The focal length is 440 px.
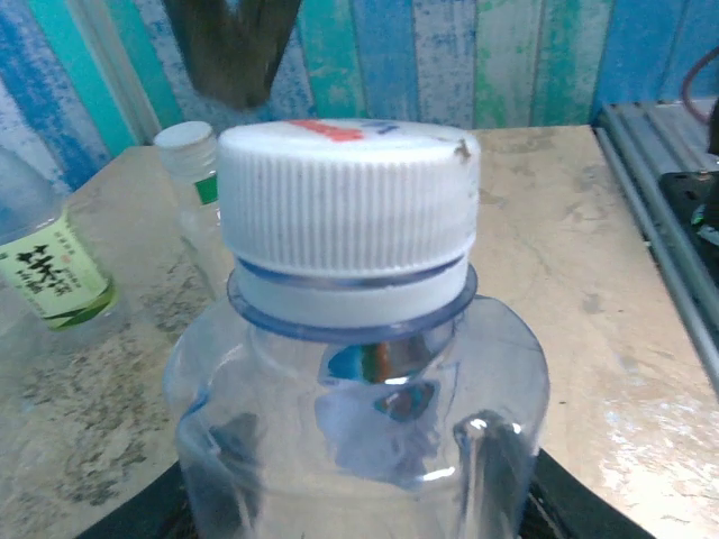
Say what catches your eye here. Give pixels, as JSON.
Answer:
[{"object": "blue-tinted bottle", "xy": [360, 427]}, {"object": "red-blue cap", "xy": [348, 191]}]

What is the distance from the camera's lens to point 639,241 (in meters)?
0.391

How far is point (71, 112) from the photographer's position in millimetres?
638

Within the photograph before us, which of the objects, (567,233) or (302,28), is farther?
(302,28)

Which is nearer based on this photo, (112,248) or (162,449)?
(162,449)

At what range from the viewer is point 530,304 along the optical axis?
0.354 meters

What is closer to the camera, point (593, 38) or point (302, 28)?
point (593, 38)

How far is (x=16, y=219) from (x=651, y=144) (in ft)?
2.081

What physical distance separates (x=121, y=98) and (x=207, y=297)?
50.0cm

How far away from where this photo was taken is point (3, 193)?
0.969 ft

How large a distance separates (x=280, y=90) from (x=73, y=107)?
304 mm

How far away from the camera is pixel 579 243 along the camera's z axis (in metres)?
0.401

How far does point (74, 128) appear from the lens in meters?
0.643

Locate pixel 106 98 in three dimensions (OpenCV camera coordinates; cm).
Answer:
(-41.0, -27.6, 69.7)

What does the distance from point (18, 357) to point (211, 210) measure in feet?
0.792

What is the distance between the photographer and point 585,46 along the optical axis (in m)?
0.567

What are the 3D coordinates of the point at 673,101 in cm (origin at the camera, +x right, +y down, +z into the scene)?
(42.4, -22.9, 58.9)

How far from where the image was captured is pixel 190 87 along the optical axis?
71.4 centimetres
